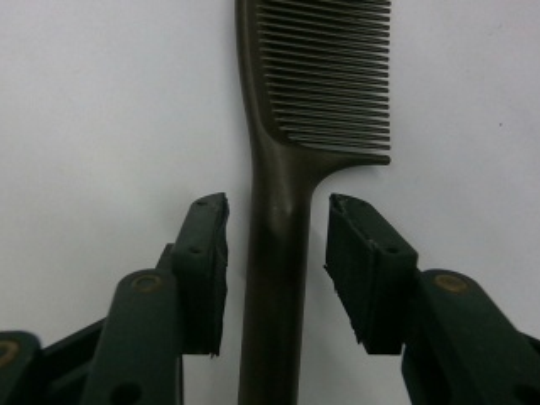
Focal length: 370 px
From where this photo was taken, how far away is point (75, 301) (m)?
0.115
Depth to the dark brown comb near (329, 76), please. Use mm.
99
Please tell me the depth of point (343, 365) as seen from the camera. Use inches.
5.1
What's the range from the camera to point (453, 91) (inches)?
5.2
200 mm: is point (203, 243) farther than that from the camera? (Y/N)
N
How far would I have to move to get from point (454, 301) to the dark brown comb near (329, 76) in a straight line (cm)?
6.4
